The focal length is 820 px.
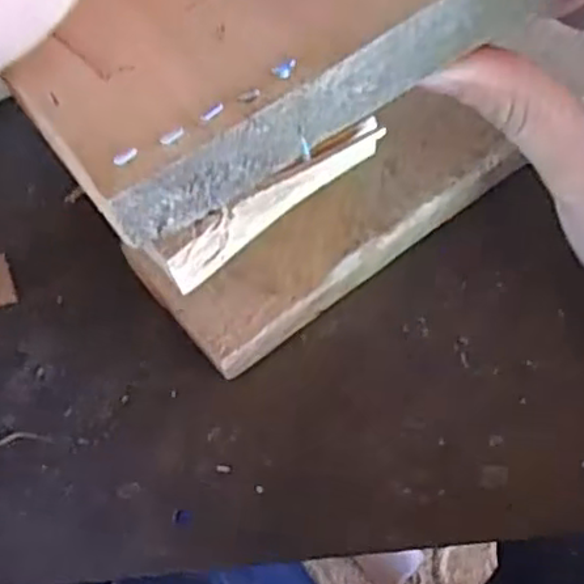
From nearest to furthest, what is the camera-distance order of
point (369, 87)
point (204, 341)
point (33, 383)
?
point (369, 87) < point (204, 341) < point (33, 383)

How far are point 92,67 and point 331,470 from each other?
0.499 ft

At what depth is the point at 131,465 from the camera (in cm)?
29.1

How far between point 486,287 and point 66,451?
0.165 metres

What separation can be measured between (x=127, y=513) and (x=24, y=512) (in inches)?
1.44

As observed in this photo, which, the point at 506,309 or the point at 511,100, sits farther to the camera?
the point at 506,309

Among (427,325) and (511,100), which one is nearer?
(511,100)

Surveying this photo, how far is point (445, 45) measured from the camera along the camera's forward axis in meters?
0.218

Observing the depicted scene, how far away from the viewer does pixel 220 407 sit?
293 millimetres

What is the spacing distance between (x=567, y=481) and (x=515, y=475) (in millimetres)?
18

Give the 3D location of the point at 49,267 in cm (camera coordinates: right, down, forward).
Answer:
(-9.1, -0.9, 30.9)

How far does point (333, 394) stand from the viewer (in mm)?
290

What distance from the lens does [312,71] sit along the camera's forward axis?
20.2 centimetres

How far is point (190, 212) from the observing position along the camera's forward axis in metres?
0.212

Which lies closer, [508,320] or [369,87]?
[369,87]

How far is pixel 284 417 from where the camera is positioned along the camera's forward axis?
0.950 ft

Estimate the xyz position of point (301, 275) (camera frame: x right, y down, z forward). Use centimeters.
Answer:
(0.3, -0.5, 27.6)

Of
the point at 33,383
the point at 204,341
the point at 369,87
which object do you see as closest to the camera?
the point at 369,87

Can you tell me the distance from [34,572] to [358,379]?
131mm

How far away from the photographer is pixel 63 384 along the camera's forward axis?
0.985 ft

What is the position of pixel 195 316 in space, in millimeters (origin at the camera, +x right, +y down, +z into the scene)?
(-32, 8, 275)

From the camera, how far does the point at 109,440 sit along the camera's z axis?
0.294 m

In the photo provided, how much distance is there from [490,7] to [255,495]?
0.173 meters
